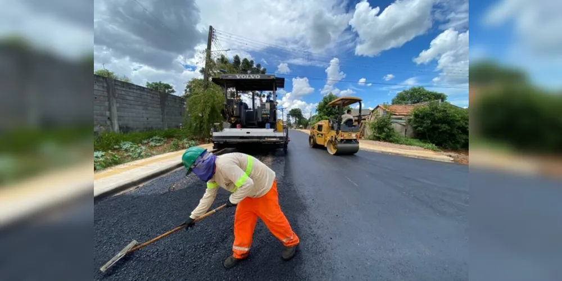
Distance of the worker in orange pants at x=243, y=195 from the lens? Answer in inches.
78.7 in
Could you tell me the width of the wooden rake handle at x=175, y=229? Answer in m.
0.026 m
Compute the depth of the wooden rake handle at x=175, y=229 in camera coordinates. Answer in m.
2.167 m
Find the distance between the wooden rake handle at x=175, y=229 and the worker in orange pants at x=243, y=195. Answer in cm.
84.9 cm
